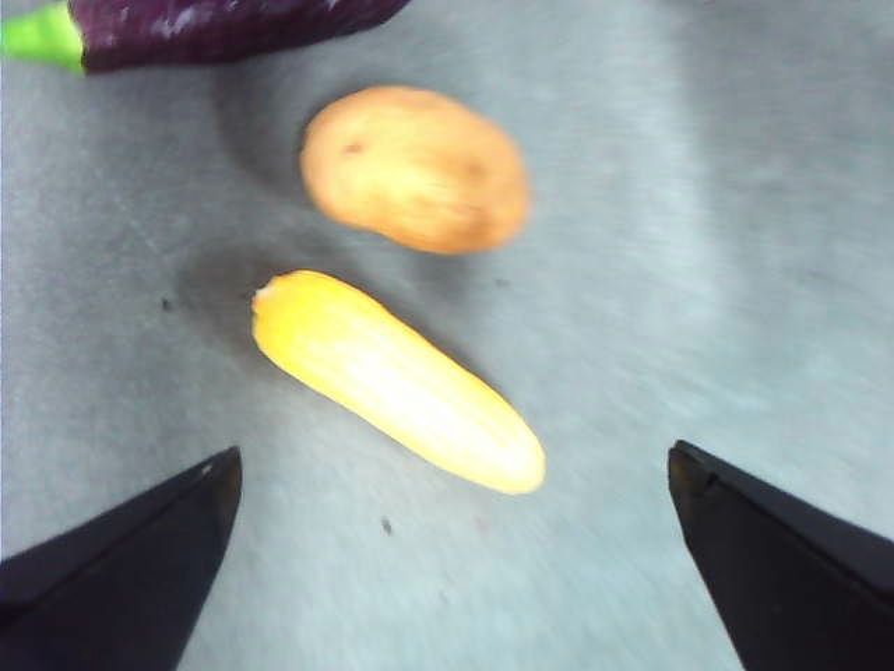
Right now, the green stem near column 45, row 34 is 223 mm from the gripper tips.
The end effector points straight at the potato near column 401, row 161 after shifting 21 mm left and 50 mm up.
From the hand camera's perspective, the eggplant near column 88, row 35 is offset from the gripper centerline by 93 mm up.
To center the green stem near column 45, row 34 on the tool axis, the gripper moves 149 mm left and 94 mm up.
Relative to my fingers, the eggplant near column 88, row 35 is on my left.
